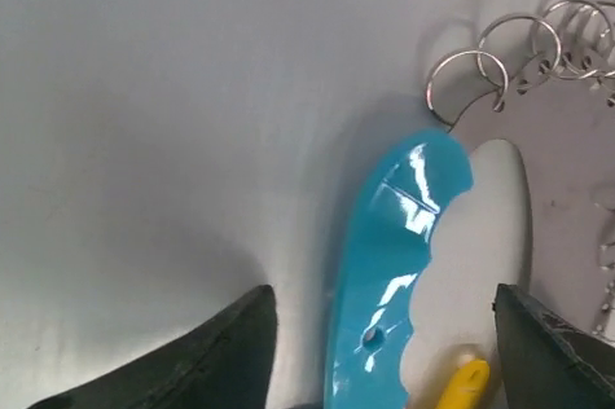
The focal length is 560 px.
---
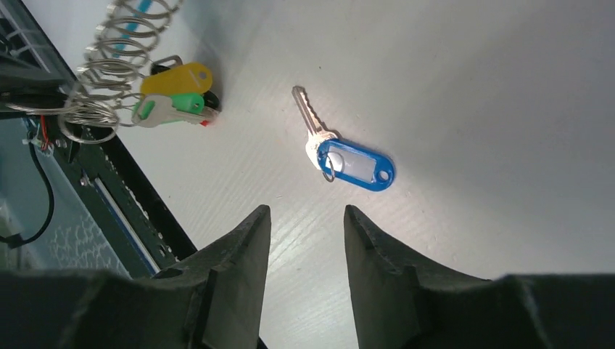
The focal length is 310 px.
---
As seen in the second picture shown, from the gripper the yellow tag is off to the left.
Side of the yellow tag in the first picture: right.
